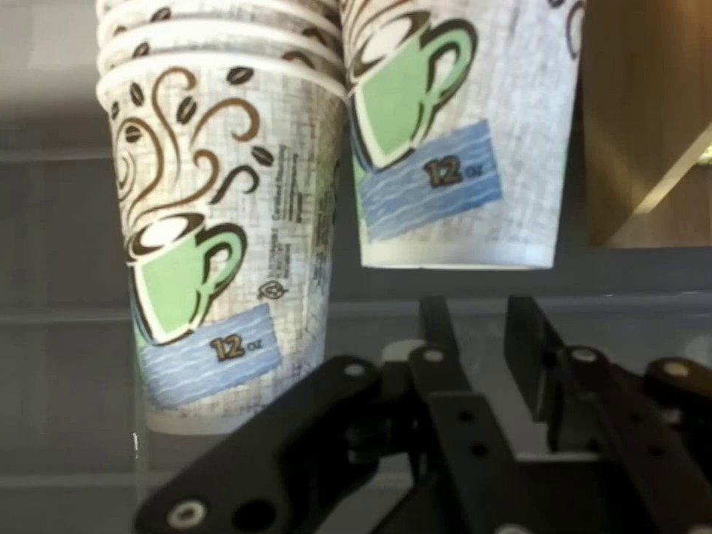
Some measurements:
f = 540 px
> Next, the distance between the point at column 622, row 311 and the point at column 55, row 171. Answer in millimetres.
~353 mm
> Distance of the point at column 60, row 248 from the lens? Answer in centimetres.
~34.5 cm
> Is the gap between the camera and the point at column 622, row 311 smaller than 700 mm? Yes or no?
yes
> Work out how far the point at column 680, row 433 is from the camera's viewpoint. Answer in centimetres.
~11.2 cm
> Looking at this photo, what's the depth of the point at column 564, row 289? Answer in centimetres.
~31.3 cm
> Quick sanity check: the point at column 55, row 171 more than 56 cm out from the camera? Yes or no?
no
